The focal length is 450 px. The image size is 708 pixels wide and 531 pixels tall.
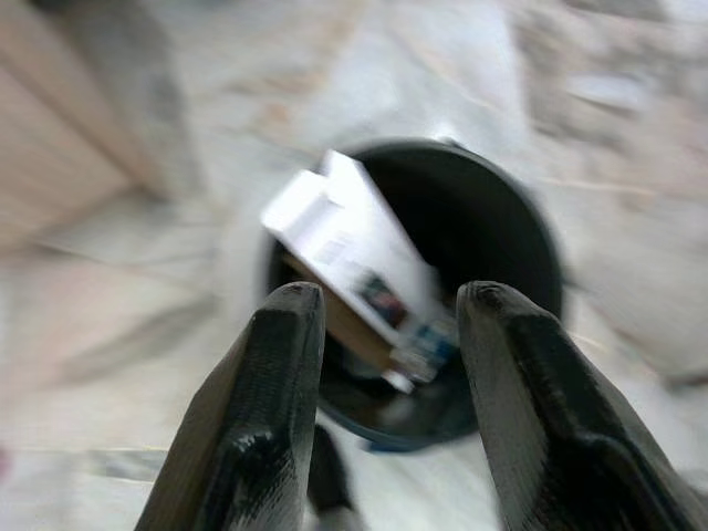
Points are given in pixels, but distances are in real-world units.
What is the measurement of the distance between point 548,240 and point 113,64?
787 mm

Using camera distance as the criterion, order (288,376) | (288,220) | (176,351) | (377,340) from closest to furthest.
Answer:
(288,376) < (288,220) < (377,340) < (176,351)

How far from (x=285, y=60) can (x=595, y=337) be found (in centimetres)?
72.1

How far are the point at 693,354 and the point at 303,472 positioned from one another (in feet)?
3.05

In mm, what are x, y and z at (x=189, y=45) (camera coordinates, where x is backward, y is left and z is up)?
(-797, 297, 389)

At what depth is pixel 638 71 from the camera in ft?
2.71

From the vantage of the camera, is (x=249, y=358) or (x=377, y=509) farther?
(x=377, y=509)

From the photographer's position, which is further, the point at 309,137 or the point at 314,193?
the point at 309,137

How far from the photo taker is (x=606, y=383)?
63mm

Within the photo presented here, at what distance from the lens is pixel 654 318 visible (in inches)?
30.65

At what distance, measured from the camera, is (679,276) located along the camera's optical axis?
79.4 cm

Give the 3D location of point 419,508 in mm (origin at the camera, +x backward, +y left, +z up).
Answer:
(-634, -91, -349)

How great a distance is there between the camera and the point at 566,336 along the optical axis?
7.0 centimetres

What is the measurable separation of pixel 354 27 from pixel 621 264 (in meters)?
0.64

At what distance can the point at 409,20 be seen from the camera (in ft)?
2.65

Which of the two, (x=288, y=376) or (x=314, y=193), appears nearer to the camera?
(x=288, y=376)

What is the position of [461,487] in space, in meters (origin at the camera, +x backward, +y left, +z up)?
(-0.645, -0.154, -0.325)

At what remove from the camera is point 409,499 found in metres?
0.64

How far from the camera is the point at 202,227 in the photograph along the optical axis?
29.20 inches

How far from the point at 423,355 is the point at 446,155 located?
0.28 meters

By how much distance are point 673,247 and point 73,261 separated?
3.403 ft

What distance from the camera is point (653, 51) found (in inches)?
32.96

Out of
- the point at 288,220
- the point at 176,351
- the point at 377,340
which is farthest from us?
the point at 176,351
